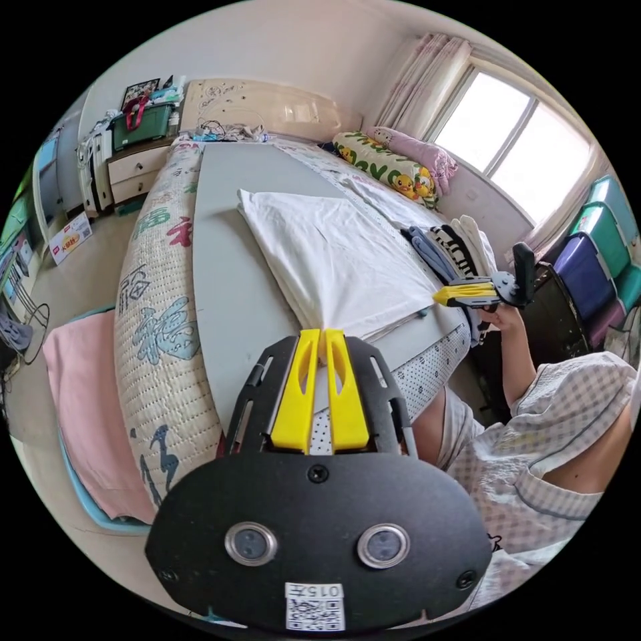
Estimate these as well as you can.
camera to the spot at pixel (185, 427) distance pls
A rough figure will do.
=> About 14cm.
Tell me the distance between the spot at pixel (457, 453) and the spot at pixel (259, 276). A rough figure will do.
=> About 60cm apart.
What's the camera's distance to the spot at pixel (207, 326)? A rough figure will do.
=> Roughly 19cm from the viewpoint.
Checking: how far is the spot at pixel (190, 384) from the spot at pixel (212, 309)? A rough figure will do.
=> roughly 9cm
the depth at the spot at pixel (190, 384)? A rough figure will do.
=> 16cm.
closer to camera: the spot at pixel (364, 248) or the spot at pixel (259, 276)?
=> That would be the spot at pixel (259, 276).
